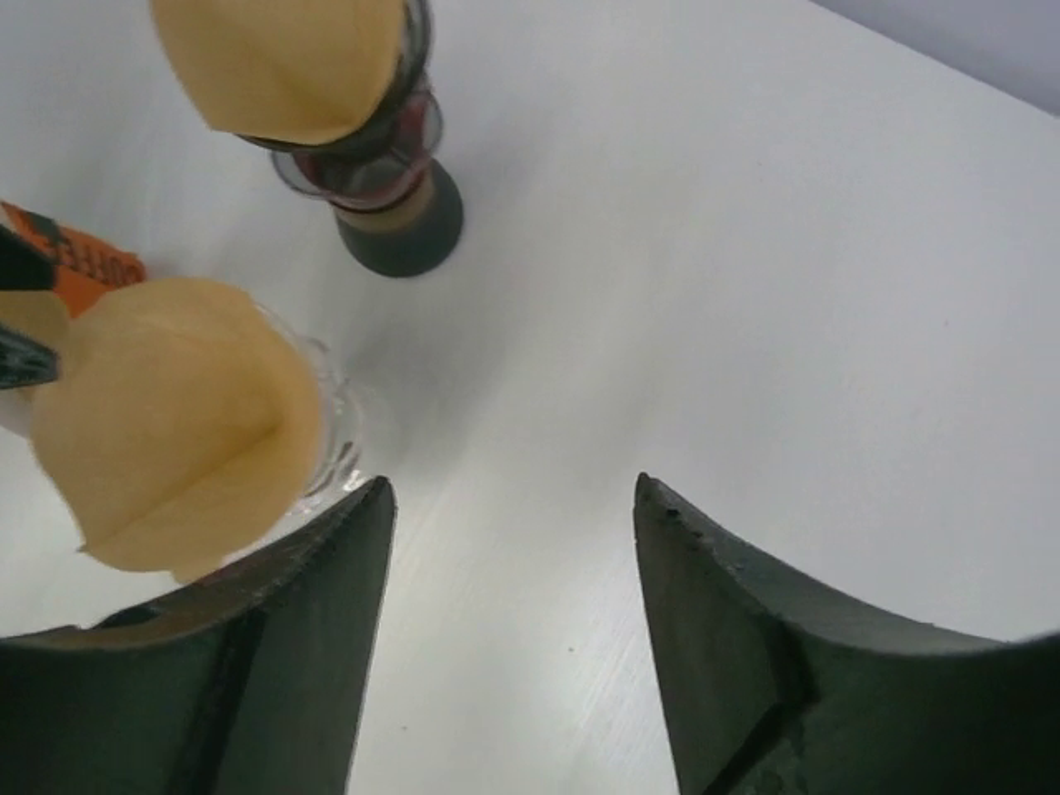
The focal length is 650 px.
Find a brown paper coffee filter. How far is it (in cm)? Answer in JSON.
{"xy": [174, 434], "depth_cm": 26.4}
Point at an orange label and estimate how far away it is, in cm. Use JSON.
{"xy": [90, 265], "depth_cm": 40.1}
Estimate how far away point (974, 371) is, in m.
0.463
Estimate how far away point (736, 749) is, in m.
0.079
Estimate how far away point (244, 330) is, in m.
0.250
